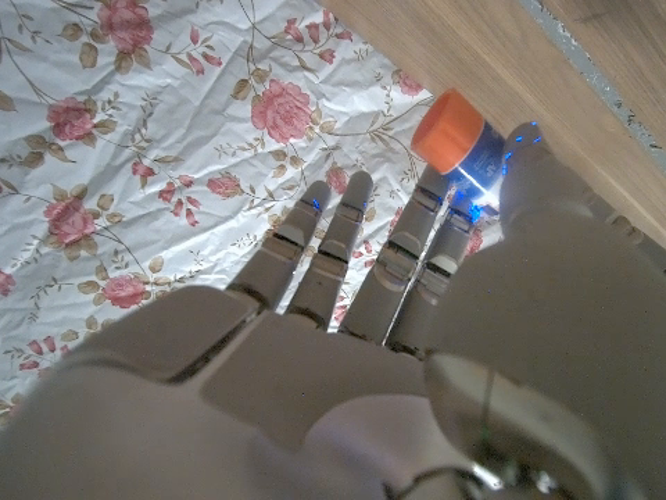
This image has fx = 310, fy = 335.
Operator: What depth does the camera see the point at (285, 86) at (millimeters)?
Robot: 458 mm
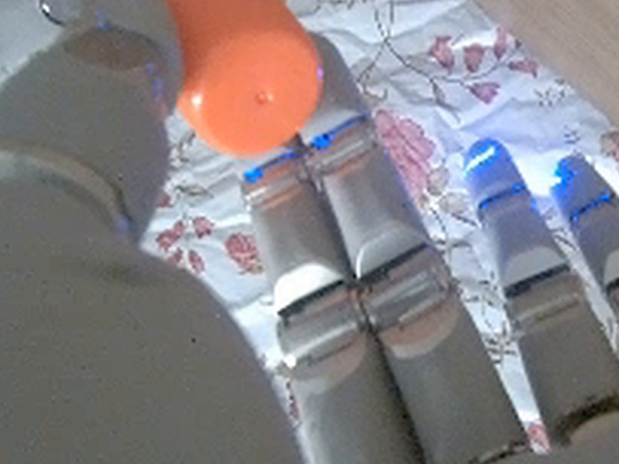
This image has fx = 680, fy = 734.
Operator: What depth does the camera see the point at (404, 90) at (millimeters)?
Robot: 568 mm
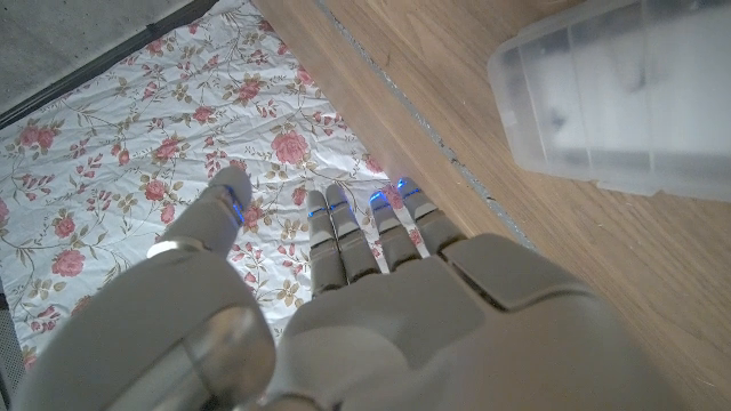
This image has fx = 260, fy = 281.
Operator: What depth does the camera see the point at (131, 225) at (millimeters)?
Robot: 575 mm
